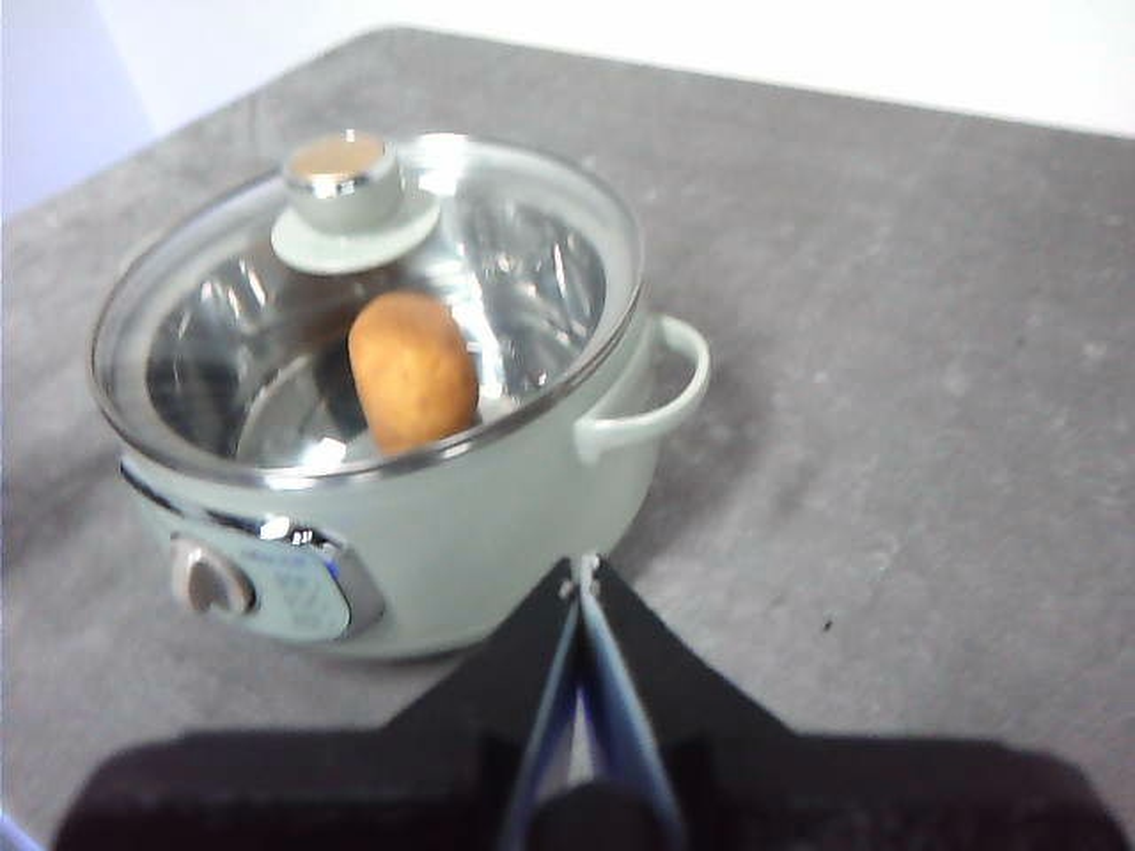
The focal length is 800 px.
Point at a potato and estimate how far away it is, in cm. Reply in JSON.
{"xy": [412, 371], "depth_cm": 35.7}
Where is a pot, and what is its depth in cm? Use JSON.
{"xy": [446, 515], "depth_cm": 29.3}
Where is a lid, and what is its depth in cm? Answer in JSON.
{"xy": [382, 302], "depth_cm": 38.1}
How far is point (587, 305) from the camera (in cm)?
38.0
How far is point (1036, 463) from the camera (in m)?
0.416
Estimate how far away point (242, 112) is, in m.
0.844
